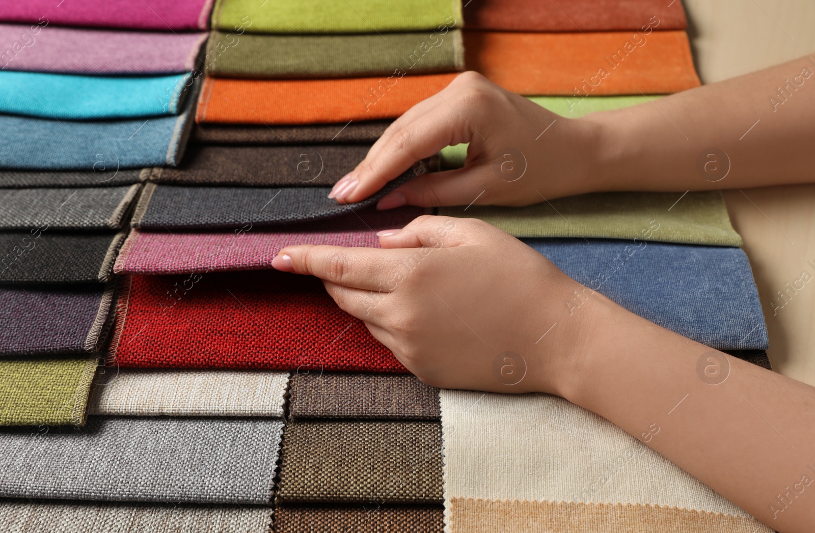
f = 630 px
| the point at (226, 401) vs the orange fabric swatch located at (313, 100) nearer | The point at (226, 401). |
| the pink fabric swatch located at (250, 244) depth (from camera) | 356 millimeters. |
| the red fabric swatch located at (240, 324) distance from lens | 352 millimeters. |
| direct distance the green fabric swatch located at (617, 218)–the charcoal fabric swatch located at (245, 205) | 233 millimeters. |
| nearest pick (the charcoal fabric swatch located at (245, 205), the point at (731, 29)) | The charcoal fabric swatch located at (245, 205). |
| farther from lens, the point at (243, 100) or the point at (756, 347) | The point at (243, 100). |
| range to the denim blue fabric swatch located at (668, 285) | 367 millimeters. |
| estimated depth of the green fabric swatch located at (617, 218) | 399 millimeters. |
